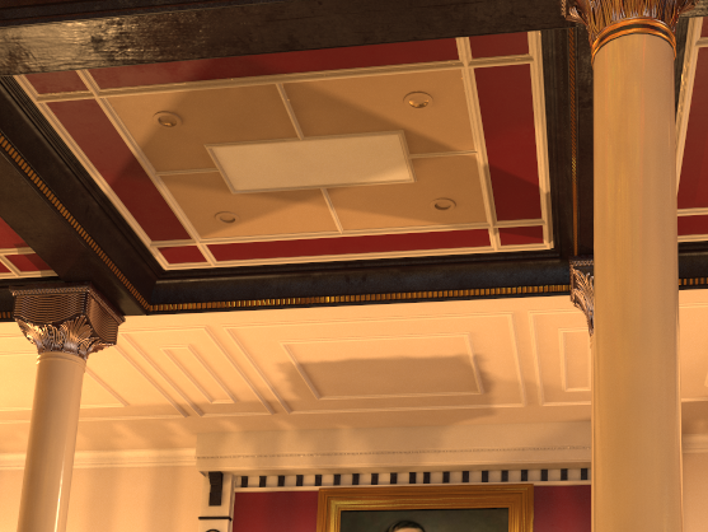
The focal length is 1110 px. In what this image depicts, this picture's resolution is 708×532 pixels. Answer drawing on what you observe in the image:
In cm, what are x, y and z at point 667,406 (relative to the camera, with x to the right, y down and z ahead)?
(125, 54, 433)

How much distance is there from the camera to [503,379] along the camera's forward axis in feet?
37.0

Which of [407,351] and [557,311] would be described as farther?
[407,351]

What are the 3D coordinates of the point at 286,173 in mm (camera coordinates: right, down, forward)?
(-468, -592, 7882)

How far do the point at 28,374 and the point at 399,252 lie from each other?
492 cm

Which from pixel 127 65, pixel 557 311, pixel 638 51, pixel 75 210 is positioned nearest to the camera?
pixel 638 51

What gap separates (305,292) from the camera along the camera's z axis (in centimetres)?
902

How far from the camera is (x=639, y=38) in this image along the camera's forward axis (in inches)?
200

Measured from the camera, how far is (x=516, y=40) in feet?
21.6

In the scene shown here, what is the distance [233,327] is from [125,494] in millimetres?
4365

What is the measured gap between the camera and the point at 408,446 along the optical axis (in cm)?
1257

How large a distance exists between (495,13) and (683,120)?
5.82ft

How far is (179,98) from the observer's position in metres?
7.22

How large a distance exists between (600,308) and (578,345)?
5.95m

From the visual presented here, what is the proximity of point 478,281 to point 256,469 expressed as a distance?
5.13 m

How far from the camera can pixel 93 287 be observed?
880 cm

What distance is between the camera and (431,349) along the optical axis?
421 inches

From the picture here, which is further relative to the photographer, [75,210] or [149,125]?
[75,210]

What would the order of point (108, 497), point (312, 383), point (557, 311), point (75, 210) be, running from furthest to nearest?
point (108, 497) → point (312, 383) → point (557, 311) → point (75, 210)

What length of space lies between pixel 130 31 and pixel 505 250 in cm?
349

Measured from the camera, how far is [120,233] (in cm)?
861

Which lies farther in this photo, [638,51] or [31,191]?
[31,191]

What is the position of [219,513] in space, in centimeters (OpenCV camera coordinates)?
(-160, 289, 1298)
